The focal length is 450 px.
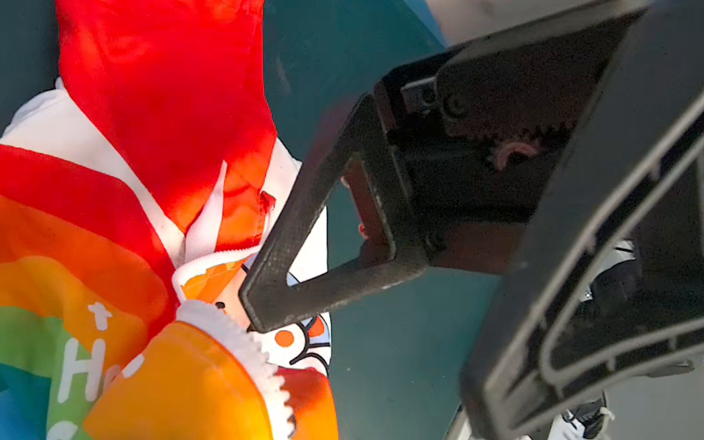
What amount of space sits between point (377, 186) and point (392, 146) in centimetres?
1.4

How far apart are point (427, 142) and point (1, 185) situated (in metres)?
0.228

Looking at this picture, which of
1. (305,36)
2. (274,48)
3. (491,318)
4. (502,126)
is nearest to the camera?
(491,318)

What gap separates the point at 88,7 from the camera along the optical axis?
29.9cm

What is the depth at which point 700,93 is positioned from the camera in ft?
0.287

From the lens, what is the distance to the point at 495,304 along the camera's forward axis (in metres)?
0.087

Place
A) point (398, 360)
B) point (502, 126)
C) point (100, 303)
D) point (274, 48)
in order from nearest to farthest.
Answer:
point (502, 126)
point (100, 303)
point (398, 360)
point (274, 48)

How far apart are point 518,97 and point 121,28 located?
29.6 cm

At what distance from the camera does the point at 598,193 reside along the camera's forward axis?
3.39 inches

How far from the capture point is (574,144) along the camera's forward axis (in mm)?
96

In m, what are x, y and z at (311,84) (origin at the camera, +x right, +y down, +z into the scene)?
(-0.047, -0.130, 0.484)

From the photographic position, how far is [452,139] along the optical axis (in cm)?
15.1

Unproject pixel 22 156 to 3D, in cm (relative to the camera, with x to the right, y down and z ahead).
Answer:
(-18.8, -3.4, 23.2)

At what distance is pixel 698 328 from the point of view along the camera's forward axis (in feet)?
0.323

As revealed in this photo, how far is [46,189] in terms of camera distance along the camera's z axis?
0.233 metres

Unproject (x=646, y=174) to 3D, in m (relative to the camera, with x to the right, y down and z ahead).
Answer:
(0.050, -0.007, 0.092)

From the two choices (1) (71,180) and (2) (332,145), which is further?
(1) (71,180)

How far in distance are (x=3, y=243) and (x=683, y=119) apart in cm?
27.6

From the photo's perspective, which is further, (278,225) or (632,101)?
(278,225)

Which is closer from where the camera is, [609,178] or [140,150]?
[609,178]

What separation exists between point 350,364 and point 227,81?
0.243 metres

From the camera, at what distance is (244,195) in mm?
333

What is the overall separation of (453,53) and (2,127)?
0.304m
